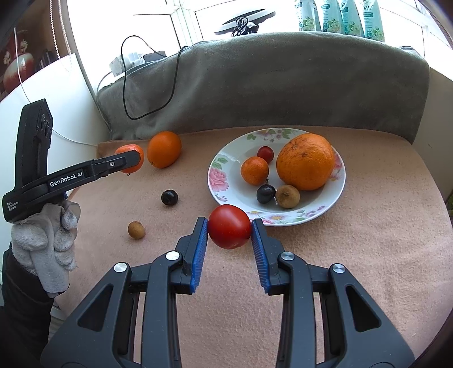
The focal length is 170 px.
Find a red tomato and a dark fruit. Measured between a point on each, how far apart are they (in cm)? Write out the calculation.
Red tomato: pixel (228, 224), depth ≈ 11.0 cm
Dark fruit: pixel (266, 192), depth ≈ 19.7 cm
Gap across the image ≈ 4.6 cm
Depth gap = 19.7 - 11.0 = 8.7 cm
Straight-line distance = √(gap across the image² + depth gap²) = √(4.6² + 8.7²) = 9.8 cm
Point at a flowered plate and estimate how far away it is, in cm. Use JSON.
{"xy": [227, 185], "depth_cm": 22.3}
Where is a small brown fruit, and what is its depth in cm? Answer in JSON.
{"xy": [136, 229], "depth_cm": 20.6}
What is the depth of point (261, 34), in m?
0.203
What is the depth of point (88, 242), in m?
0.222
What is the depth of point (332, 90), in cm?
22.3
